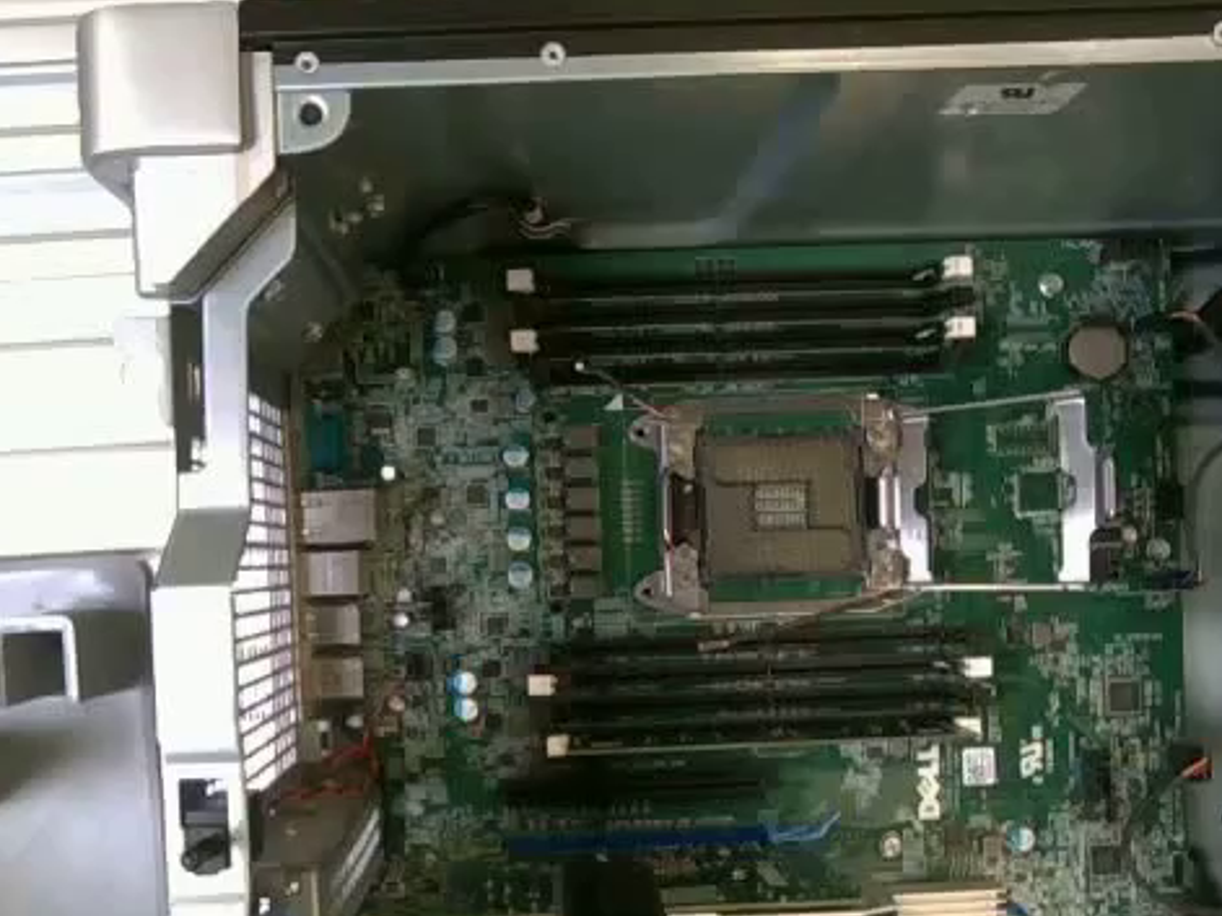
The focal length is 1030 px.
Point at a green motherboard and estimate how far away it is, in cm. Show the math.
Position in the image: (509, 460)
Edge pixels: (364, 667), (1181, 658)
Apparent size = sqrt((1181 - 364)**2 + (667 - 658)**2) = 817 px
Actual size ~ 29.2 cm
Distance = focal length * actual size / apparent size = 1030 * 29.2 / 817 = 36.8 cm
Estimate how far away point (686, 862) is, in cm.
33.4
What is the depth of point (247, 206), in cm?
21.4
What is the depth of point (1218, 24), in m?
0.208
